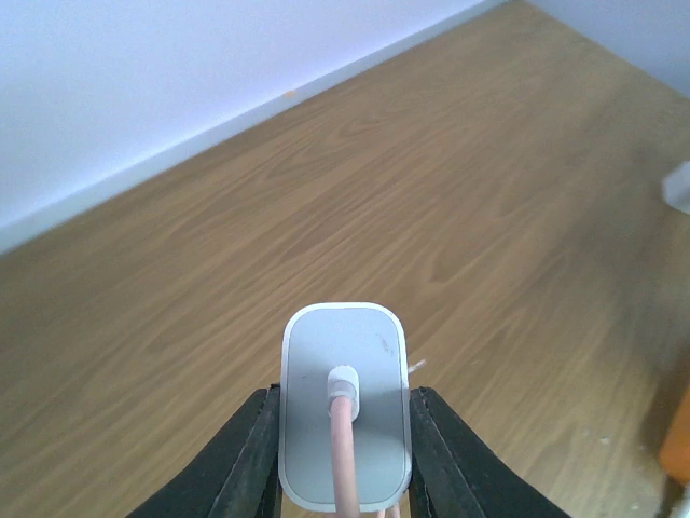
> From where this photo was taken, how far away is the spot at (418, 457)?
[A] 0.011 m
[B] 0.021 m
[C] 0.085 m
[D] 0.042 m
C
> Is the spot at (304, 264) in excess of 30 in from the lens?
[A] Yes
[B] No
B
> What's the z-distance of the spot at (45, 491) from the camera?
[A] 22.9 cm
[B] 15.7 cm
A
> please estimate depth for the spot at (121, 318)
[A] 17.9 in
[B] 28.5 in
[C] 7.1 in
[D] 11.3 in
D
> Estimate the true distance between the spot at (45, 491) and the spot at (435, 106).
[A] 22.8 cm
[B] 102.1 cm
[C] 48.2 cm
C
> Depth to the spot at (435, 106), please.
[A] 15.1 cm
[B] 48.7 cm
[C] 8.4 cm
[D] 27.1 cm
B
